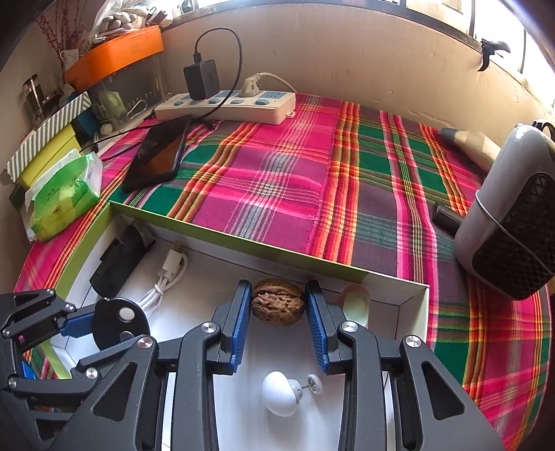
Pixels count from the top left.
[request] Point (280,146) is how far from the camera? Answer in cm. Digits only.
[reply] 23.0
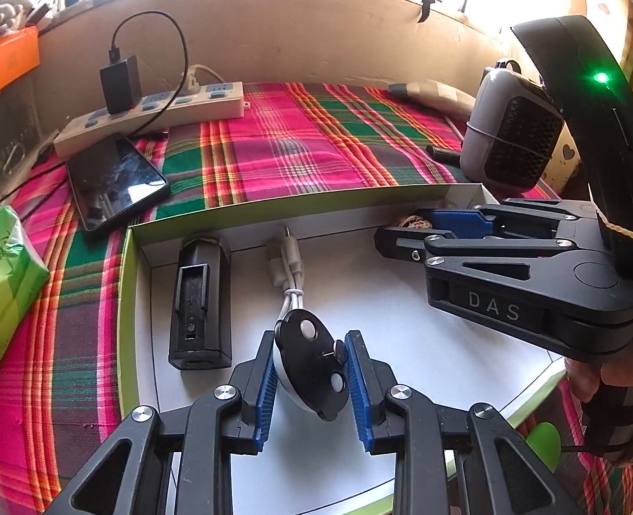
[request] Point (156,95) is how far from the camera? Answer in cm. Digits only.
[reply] 27.0
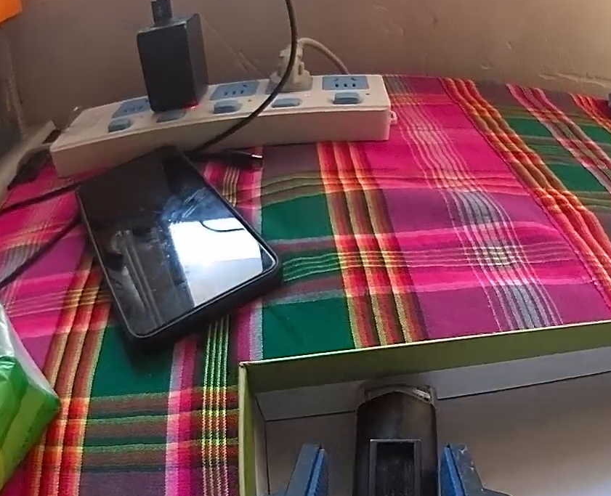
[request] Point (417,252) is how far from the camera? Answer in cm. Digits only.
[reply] 21.0
